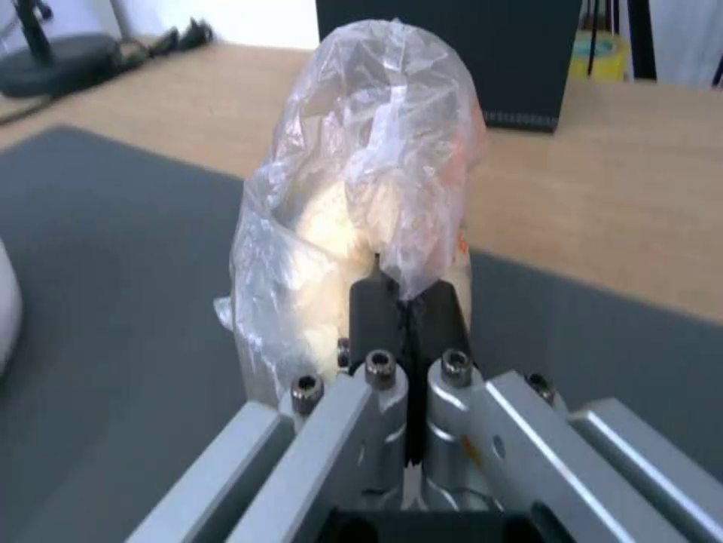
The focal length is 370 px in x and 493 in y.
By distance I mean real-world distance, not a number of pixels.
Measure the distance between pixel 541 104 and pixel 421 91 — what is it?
0.20m

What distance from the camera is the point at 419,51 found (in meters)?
0.14

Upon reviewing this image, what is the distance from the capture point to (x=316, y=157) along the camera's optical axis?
0.14 m

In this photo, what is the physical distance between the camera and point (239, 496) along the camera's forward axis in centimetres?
6.7

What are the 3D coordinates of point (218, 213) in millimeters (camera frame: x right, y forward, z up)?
(-102, 257, 30)

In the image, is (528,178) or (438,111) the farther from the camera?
(528,178)

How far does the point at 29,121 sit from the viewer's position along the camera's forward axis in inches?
16.28

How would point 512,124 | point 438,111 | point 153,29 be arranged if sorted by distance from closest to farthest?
point 438,111 < point 512,124 < point 153,29

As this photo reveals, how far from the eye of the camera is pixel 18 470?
15.1cm

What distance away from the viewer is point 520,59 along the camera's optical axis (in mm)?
278

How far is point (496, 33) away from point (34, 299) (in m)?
0.34

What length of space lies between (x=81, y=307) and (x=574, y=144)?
34.2 cm

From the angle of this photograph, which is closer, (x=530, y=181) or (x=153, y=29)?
(x=530, y=181)

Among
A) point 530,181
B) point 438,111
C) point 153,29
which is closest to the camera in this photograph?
point 438,111

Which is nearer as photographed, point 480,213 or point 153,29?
point 480,213

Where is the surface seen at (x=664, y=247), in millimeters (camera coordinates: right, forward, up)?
(167, 200, 10)

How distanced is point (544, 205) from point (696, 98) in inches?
8.03

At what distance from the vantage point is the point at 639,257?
197 mm

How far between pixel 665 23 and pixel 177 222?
272.6 centimetres

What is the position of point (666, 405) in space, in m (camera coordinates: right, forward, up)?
(0.121, 0.145, -0.040)

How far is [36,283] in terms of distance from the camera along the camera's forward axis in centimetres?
22.6

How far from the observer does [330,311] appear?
0.406ft

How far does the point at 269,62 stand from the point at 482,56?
296 mm
